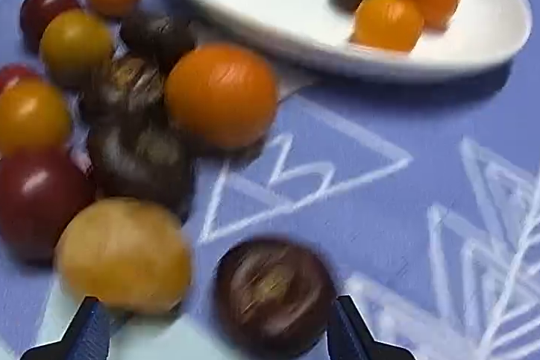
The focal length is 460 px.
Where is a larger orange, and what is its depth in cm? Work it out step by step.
Position in the image: (223, 92)
Endpoints: (175, 65), (271, 122)
Apparent size = √((271 - 175)² + (122 - 65)²) = 112 px
True size ≈ 4.4 cm
Depth = focal length · true size / apparent size = 460 · 4.4 / 112 = 18.1 cm
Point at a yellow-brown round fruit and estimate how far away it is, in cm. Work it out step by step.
Position in the image: (124, 255)
Endpoints: (59, 240), (191, 267)
Apparent size = √((191 - 59)² + (267 - 240)²) = 135 px
True size ≈ 4.0 cm
Depth = focal length · true size / apparent size = 460 · 4.0 / 135 = 13.6 cm
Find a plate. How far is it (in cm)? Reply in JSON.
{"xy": [281, 12], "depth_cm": 25.5}
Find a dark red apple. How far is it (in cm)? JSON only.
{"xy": [36, 187], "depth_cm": 14.3}
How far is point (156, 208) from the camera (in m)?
0.138
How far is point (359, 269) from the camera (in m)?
0.162
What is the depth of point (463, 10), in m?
0.271
